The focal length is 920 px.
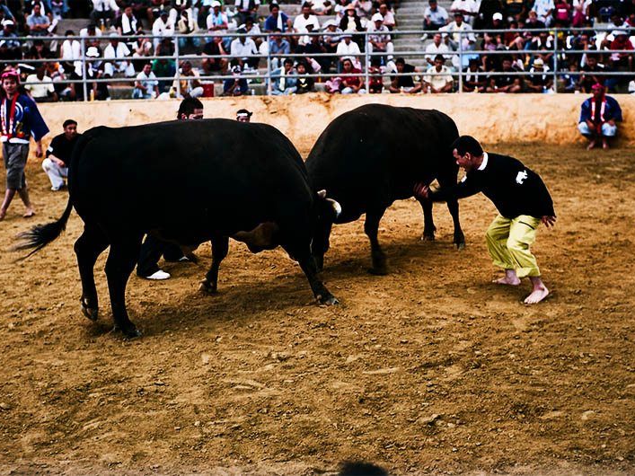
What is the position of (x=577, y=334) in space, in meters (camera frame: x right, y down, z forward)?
(1.88, 0.70, 6.71)

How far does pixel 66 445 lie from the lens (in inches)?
211

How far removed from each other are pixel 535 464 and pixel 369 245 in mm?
5035

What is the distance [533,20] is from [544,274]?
10524mm

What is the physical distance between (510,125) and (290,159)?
875 centimetres

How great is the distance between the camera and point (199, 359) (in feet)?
21.5

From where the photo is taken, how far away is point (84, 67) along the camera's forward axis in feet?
51.0

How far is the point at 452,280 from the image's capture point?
326 inches

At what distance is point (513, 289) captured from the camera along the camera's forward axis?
789cm

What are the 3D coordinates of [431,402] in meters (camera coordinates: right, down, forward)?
(0.70, 1.01, 5.68)

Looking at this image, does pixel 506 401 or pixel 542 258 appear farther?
pixel 542 258

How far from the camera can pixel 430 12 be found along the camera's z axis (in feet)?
61.3

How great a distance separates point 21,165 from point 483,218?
5512 mm

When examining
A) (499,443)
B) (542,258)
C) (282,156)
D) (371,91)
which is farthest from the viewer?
(371,91)

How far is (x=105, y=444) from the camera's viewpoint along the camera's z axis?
5.33m

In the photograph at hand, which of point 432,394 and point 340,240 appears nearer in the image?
point 432,394

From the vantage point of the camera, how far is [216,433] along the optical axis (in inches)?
212

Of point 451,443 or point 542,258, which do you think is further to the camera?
point 542,258

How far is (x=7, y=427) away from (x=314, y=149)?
13.3 feet

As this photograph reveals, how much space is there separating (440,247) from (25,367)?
4617 mm

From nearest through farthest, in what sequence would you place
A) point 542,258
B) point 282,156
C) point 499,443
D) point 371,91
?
point 499,443, point 282,156, point 542,258, point 371,91

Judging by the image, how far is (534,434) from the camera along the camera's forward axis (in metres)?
5.22

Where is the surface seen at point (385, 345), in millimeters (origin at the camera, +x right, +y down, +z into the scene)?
(490, 771, 6645)
